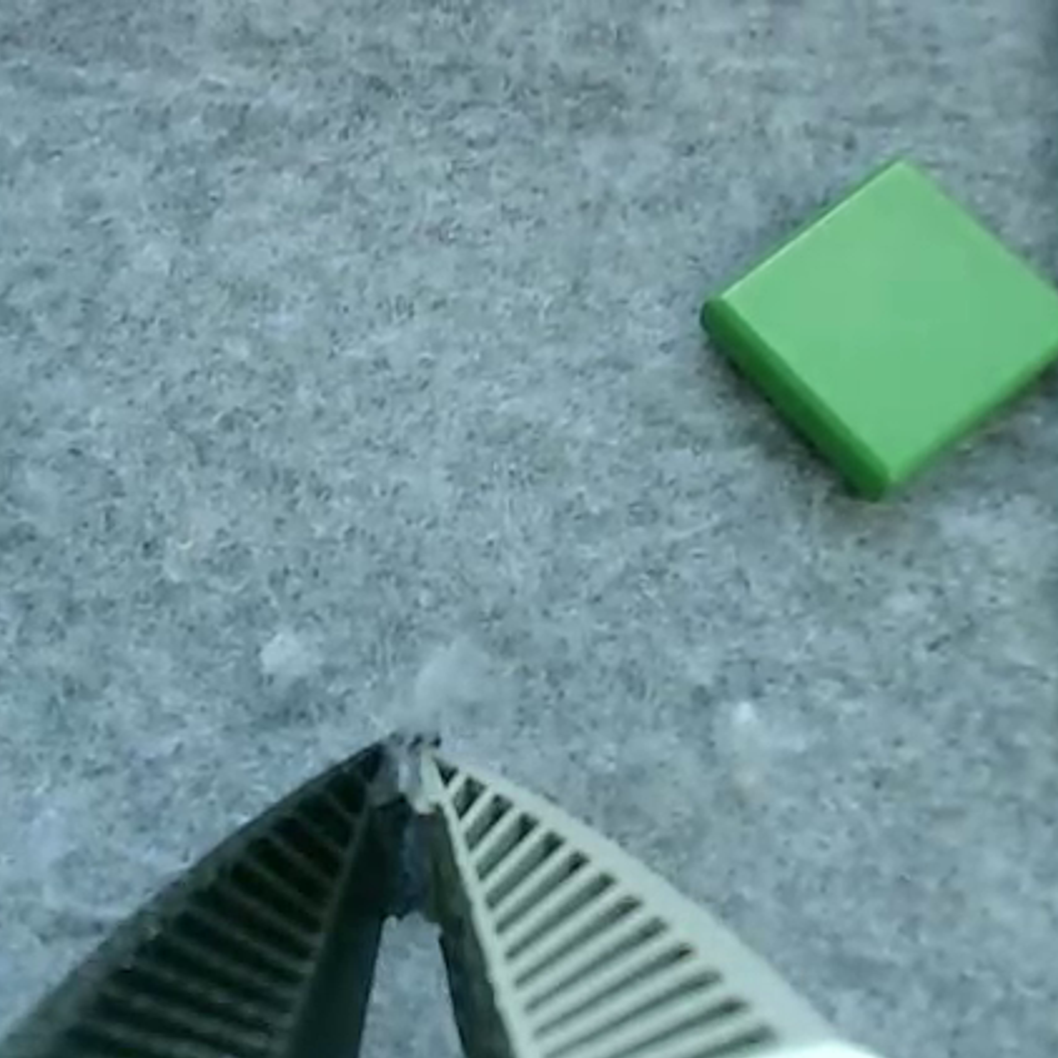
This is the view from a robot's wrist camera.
Seen from the camera, the green square lies at a depth of 0.147 meters.
The true width of the green square is 0.036 meters.
